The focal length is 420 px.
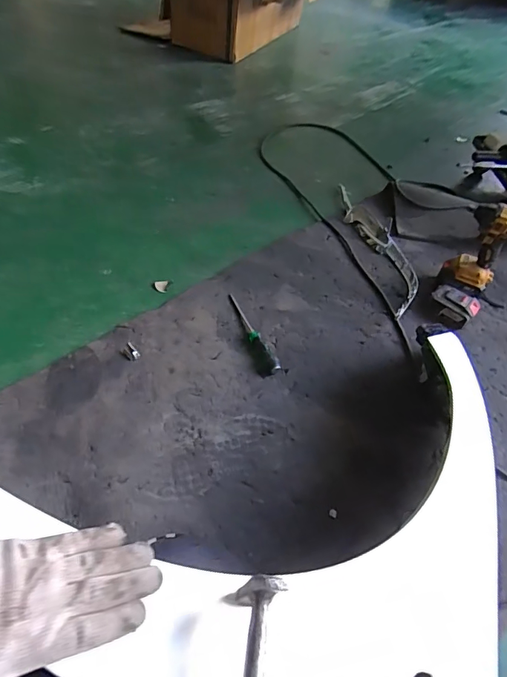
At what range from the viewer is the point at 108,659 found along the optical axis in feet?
1.097

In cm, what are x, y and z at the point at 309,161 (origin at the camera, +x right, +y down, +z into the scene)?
(20.2, -63.7, 153.3)

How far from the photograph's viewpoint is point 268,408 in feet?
2.885

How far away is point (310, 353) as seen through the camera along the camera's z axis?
0.987 metres

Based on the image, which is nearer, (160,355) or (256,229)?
(160,355)

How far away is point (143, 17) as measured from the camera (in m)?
2.210

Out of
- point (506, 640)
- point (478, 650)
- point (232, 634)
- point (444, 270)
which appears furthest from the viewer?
point (444, 270)

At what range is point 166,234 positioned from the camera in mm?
1218

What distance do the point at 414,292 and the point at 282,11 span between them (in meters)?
1.935

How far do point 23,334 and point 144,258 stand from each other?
14.11 inches

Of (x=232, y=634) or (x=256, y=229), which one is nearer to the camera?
(x=232, y=634)

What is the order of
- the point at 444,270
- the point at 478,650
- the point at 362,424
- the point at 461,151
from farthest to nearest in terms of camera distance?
the point at 461,151, the point at 444,270, the point at 362,424, the point at 478,650

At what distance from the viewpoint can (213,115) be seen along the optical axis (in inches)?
66.80

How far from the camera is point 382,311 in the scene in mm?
1080

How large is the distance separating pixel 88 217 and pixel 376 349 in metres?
0.891

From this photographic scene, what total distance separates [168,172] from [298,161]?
0.468 meters

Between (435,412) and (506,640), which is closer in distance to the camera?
(506,640)

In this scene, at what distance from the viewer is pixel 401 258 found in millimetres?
1214

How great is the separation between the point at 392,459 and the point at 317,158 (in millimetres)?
1152

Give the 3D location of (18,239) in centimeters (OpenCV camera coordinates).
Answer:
(-63.5, -26.7, 114.7)

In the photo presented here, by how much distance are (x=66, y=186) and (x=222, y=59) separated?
1295mm

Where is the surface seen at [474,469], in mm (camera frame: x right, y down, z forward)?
(375, 222, 720)

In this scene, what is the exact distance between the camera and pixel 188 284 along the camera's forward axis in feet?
3.614
